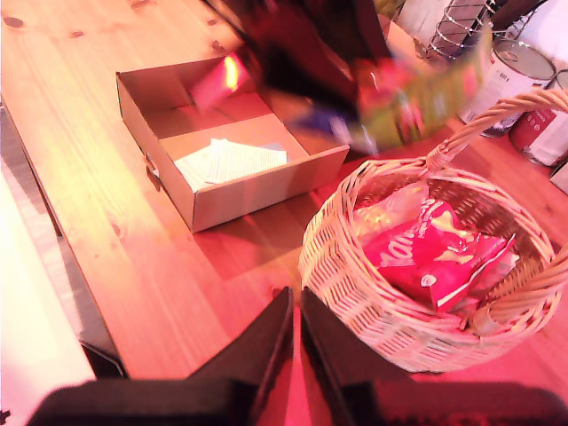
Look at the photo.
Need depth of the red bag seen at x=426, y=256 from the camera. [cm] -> Approx. 31.9 centimeters
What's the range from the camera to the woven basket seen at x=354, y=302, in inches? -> Approx. 11.8 inches
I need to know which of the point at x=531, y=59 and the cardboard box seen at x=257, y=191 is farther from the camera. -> The point at x=531, y=59
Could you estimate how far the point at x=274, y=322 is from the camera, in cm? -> Approx. 10.3 centimeters
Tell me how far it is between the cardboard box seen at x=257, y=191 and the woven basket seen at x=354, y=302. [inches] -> Approx. 7.0 inches
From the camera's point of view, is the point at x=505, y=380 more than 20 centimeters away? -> Yep
